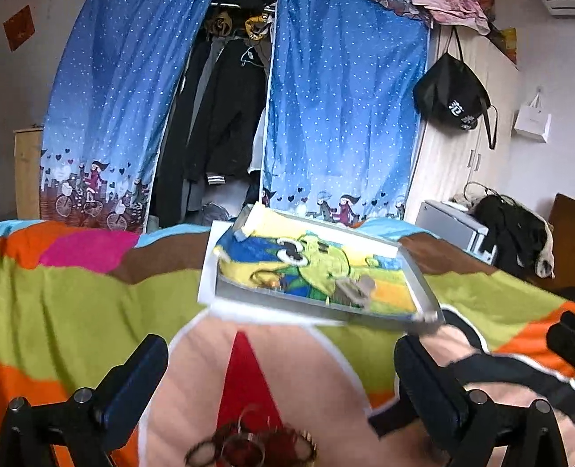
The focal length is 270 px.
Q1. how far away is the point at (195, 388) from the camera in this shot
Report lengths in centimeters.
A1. 24.7 centimeters.

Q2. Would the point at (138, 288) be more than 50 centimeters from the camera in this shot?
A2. No.

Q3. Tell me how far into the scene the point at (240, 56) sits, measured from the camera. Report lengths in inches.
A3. 36.3 inches.

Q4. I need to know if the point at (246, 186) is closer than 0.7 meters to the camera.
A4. No.

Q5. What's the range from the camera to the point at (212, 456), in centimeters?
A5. 20.0 centimeters.

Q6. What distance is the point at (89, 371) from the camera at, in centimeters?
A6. 22.8 centimeters.

